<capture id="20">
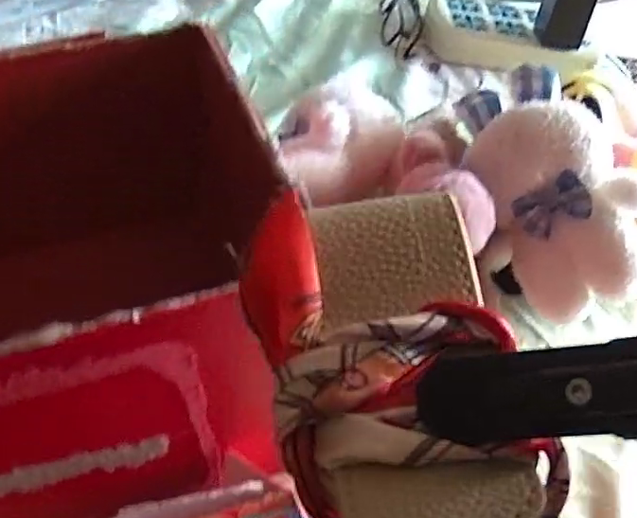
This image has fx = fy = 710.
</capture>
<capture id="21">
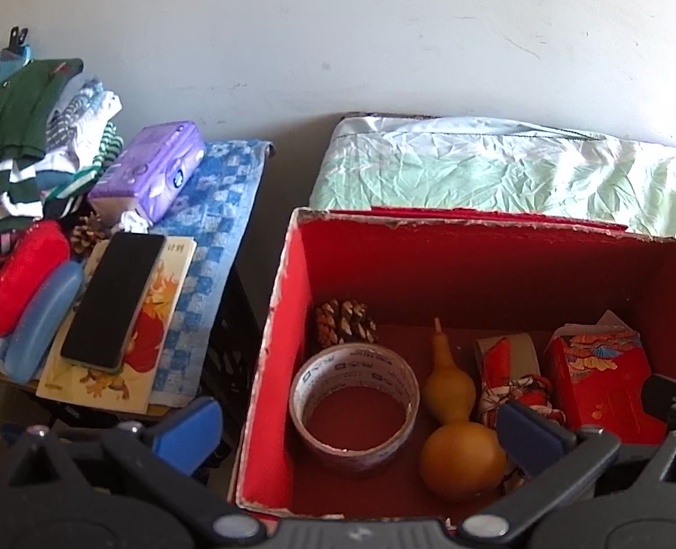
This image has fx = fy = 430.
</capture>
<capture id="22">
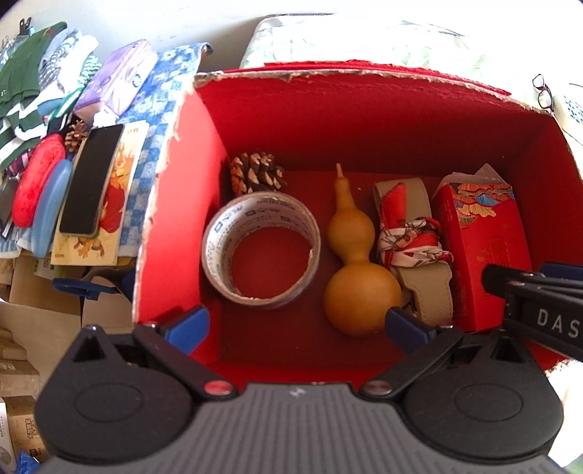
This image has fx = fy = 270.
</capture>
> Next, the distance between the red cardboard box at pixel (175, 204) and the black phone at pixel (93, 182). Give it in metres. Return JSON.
{"answer_m": 0.255}
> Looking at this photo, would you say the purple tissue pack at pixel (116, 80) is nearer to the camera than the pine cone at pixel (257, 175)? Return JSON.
{"answer": false}
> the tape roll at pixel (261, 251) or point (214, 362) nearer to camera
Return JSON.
{"answer": "point (214, 362)"}
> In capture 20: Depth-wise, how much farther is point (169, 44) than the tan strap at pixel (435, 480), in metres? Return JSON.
{"answer_m": 0.230}
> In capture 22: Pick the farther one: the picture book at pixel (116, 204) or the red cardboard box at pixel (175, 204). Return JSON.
{"answer": "picture book"}
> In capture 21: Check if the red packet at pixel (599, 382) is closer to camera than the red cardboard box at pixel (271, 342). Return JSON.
{"answer": false}
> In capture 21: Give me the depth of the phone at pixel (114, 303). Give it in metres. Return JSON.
{"answer_m": 0.401}
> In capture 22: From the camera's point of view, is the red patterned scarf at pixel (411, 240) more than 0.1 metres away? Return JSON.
{"answer": true}
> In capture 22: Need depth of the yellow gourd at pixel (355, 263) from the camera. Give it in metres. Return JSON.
{"answer_m": 0.196}
